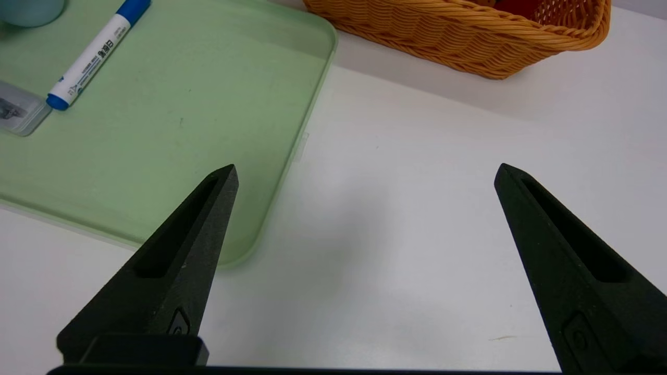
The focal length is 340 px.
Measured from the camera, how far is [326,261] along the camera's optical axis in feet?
0.869

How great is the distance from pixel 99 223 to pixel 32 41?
0.204 meters

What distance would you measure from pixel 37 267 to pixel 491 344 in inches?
13.41

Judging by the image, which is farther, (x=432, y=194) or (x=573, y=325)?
(x=432, y=194)

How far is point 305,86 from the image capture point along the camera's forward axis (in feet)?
1.063

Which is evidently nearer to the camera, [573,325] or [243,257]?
[573,325]

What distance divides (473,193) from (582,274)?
0.775 ft

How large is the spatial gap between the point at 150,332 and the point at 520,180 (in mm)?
103

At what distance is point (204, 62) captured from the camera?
12.79 inches

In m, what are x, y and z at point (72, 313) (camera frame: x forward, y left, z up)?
(0.237, 0.187, -0.088)

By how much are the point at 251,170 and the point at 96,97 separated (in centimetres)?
16.0

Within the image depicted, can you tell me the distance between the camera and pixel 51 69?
30.9cm

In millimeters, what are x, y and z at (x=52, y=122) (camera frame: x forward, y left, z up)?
(289, 245, 58)

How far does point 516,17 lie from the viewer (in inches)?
10.21

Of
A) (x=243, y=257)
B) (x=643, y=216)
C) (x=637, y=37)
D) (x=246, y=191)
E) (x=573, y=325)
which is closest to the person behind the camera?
(x=573, y=325)

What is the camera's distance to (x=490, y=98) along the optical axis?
1.110ft

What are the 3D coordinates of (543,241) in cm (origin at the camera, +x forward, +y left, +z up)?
(8.6, -5.3, -1.3)

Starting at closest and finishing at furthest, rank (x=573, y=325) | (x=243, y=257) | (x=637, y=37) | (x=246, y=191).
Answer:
(x=573, y=325)
(x=243, y=257)
(x=246, y=191)
(x=637, y=37)

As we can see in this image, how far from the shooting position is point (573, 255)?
2.96 inches

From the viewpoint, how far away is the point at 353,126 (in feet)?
1.028

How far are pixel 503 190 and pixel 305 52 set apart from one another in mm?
281

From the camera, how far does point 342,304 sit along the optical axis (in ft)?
0.832

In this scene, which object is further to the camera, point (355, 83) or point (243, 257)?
point (355, 83)
